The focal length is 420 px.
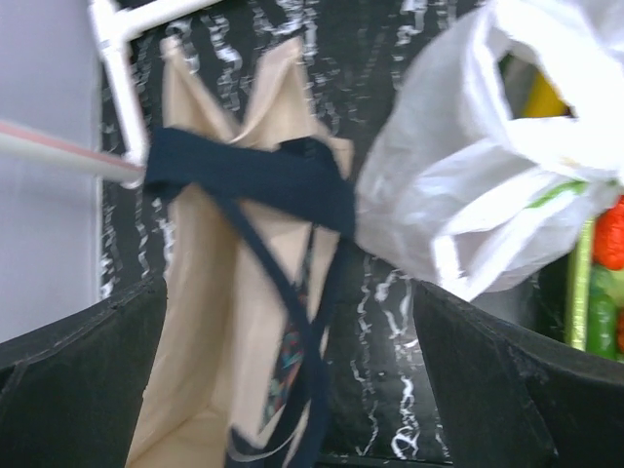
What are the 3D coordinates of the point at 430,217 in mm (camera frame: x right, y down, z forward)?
(83, -11, 299)

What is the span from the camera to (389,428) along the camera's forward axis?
18.43 inches

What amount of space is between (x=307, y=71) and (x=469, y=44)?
263 millimetres

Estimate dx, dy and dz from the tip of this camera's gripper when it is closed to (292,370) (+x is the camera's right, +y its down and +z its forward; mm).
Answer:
(-3, 63, 104)

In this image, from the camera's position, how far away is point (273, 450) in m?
0.24

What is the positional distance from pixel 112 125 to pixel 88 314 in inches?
19.80

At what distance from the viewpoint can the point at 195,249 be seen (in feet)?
0.86

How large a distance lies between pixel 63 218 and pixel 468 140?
0.48m

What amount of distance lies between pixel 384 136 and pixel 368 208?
0.07 metres

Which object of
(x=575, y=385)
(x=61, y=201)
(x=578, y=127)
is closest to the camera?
(x=575, y=385)

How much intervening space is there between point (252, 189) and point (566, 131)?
18.3cm

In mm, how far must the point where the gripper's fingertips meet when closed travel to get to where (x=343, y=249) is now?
332

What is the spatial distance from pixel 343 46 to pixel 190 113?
296 millimetres

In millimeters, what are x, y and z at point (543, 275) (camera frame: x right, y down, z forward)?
(239, 43, 442)

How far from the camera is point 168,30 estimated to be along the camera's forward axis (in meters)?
0.52

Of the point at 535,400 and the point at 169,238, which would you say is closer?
the point at 535,400

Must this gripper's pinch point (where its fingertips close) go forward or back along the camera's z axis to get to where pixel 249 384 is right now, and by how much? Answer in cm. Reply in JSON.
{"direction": "forward", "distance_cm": 10.3}

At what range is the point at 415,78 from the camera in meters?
0.36

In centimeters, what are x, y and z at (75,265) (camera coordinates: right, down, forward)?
(-31.3, 4.2, 54.1)

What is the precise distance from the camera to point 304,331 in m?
0.23

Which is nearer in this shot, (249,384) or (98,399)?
(98,399)

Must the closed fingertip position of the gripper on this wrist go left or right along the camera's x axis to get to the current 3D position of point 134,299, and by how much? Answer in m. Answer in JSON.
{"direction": "left", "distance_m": 0.043}

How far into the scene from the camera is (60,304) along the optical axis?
1.701ft

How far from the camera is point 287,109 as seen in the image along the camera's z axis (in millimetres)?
262

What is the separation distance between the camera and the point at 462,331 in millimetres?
109

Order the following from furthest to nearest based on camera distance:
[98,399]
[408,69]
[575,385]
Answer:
[408,69] → [98,399] → [575,385]
